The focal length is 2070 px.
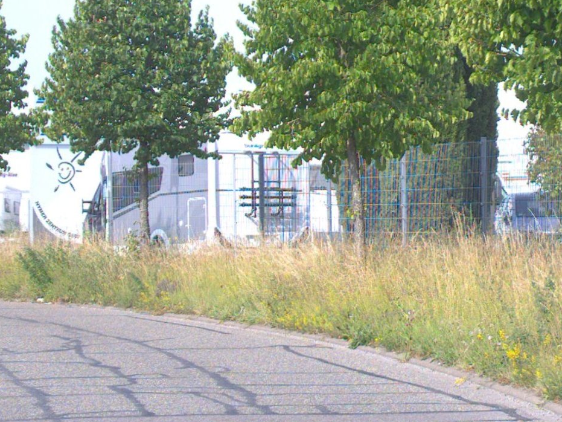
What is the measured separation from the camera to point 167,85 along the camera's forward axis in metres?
30.6

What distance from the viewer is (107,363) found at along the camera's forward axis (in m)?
18.3

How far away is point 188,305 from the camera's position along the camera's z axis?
27094 millimetres

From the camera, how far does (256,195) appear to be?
40.8 metres

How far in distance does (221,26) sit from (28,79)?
6.97 m

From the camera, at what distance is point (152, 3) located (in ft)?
101

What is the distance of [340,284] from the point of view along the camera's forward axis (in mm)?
23331

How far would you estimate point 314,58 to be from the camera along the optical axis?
24.2m

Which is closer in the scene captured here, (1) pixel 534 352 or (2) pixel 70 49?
(1) pixel 534 352

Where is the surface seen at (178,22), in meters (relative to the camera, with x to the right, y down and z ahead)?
(-1.51, -2.76, 30.58)

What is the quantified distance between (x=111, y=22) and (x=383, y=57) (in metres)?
9.01

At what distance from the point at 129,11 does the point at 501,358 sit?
15561 mm

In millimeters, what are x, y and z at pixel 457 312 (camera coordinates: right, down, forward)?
(1660, 952, 19414)

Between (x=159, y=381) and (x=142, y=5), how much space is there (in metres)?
15.3

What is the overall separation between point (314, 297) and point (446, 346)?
534 cm

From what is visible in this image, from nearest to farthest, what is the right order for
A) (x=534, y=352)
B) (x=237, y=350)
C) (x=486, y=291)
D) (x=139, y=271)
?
(x=534, y=352) → (x=486, y=291) → (x=237, y=350) → (x=139, y=271)

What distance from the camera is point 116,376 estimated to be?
662 inches

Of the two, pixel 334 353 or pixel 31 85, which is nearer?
pixel 334 353

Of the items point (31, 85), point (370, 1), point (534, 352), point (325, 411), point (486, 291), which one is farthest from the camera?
point (31, 85)

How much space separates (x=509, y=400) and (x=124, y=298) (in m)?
15.1

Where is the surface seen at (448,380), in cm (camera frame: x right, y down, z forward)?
(134, 134, 1647)

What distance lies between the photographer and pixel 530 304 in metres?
16.4

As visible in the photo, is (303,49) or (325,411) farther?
(303,49)
